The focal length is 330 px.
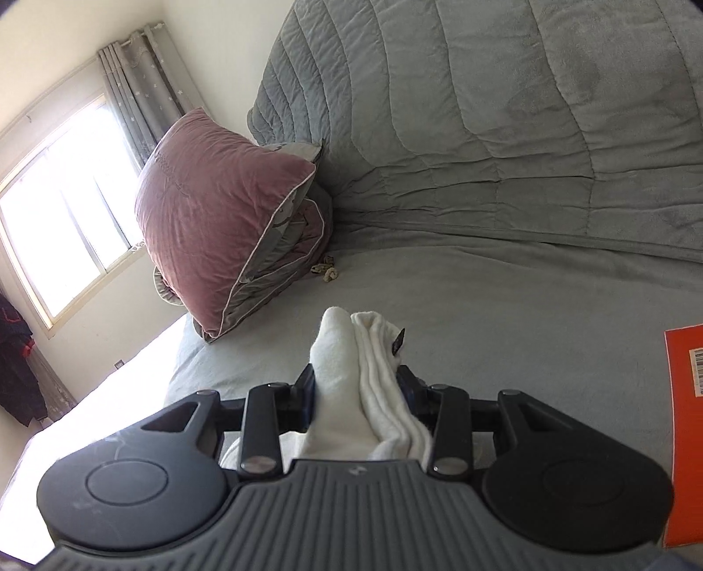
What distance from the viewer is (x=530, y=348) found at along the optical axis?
9.79 inches

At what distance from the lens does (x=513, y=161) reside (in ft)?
1.139

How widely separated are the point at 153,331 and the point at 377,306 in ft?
7.523

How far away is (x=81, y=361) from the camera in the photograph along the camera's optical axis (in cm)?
184.2

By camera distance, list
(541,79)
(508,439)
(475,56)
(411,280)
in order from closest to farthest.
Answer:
(508,439) < (541,79) < (475,56) < (411,280)

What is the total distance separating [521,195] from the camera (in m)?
0.352

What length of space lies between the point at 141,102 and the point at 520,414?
267.2 centimetres

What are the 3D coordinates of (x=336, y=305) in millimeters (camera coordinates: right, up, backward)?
(-34, -23, -549)

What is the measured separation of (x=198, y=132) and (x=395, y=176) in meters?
0.516

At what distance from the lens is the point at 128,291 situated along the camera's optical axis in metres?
2.016

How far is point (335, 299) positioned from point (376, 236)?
19.9cm

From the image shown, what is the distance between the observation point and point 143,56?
5.273 feet

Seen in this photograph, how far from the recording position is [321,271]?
0.741 meters

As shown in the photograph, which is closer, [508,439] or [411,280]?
[508,439]

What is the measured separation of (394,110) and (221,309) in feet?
1.662

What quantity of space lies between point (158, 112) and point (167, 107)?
0.075 metres

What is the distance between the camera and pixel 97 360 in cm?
190.7

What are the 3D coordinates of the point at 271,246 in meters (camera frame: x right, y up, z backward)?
(-0.196, 0.103, -0.732)

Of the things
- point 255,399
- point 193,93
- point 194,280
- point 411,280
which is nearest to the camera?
point 255,399

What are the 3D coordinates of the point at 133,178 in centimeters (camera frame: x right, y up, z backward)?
(-177.7, 89.6, -204.6)

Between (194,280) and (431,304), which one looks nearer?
(431,304)

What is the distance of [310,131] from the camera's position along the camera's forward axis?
827 mm
